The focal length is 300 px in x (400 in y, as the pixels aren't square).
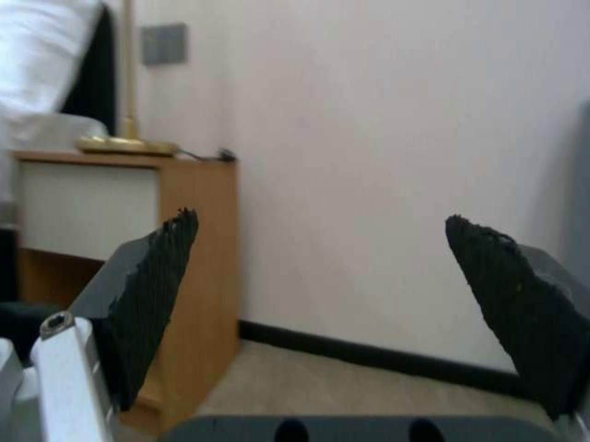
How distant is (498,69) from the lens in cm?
74.1

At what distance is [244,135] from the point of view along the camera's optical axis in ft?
3.068

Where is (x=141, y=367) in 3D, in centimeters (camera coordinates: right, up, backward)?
(-4.6, -3.2, -8.7)

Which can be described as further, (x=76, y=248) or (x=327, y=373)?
(x=327, y=373)

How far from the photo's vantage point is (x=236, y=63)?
92.7 cm

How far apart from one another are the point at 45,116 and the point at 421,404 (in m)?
1.122

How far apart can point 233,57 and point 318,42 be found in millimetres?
266

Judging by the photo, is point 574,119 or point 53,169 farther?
point 574,119

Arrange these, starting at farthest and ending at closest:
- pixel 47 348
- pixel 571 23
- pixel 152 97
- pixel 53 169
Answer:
pixel 152 97, pixel 571 23, pixel 53 169, pixel 47 348

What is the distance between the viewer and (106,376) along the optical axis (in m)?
0.078

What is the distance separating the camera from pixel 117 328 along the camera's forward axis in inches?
3.05

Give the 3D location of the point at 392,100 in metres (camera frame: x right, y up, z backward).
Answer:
(0.260, 0.248, -0.816)

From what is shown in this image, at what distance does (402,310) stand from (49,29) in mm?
1187

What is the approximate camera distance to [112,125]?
102.8 centimetres

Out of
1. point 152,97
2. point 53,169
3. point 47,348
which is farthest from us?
point 152,97

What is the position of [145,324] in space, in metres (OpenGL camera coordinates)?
(-0.046, -0.023, -0.091)

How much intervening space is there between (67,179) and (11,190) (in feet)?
0.529

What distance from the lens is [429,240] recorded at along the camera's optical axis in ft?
2.665

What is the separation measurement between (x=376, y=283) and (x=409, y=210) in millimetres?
180

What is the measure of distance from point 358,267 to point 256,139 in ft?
1.389

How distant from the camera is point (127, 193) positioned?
57.4 cm

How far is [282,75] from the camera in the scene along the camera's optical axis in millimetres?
892

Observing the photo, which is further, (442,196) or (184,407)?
(442,196)
